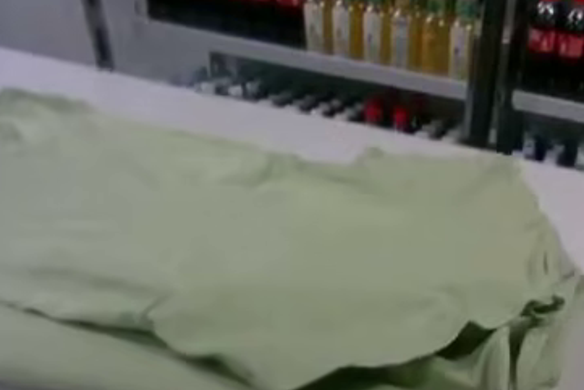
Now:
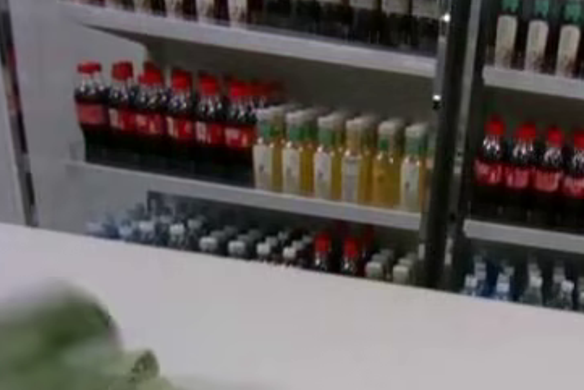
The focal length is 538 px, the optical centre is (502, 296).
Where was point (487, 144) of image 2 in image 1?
[541, 8]
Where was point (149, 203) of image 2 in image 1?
[212, 65]
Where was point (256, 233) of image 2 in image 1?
[310, 99]
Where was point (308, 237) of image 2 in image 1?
[360, 104]
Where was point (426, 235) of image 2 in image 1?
[472, 105]
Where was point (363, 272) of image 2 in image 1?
hidden
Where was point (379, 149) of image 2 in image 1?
[429, 11]
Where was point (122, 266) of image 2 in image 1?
[165, 106]
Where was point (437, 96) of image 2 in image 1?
out of view
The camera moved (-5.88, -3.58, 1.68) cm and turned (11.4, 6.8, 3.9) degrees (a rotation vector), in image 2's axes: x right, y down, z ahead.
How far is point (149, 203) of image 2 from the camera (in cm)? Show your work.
Match in image 1: (212, 65)
Lens distortion: small
With the camera's turn undone = (212, 65) rotated by (-11.4, -6.8, -3.9) degrees = (133, 193)
Disparity in x = 133 - 149 = -16 px
Pixels from centre = 133 - 502 = -369 px
Depth = (focal length × move right - pixels from centre × move ahead) / disparity = (538 × (-5.88) - (-369) × 1.68) / (-16) = (-3163.44 - (-619.92)) / (-16) = -2543.52 / (-16) = 159.0 cm
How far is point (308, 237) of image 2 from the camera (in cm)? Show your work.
Match in image 1: (360, 104)
Lens distortion: small
With the camera's turn undone = (360, 104) rotated by (-11.4, -6.8, -3.9) degrees = (289, 225)
Disparity in x = 289 - 308 = -19 px
Pixels from centre = 289 - 502 = -213 px
Depth = (focal length × move right - pixels from centre × move ahead) / disparity = (538 × (-5.88) - (-213) × 1.68) / (-19) = (-3163.44 - (-357.84)) / (-19) = -2805.6 / (-19) = 147.7 cm
